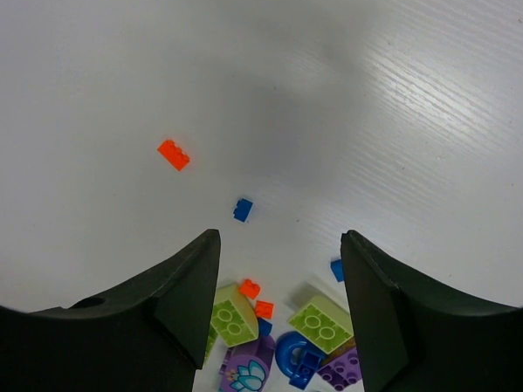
Q: If the image is covered over from the bottom upward, is the orange lego at [173, 154] hidden before the lime green brick at [320, 319]?
A: no
Q: If the lime green brick at [320, 319] should be pushed toward the small blue brick at [241, 212], do the fingers go on its right or left side in the camera image?
A: right
Q: In image pixels, stepping by dx = x of the small blue brick at [241, 212] minus x of the lime green brick at [320, 319] moves you which way, left or right?
A: left
Q: If I nudge the orange lego at [173, 154] horizontally to decrease its separation from the gripper, does it move left or right?
A: right
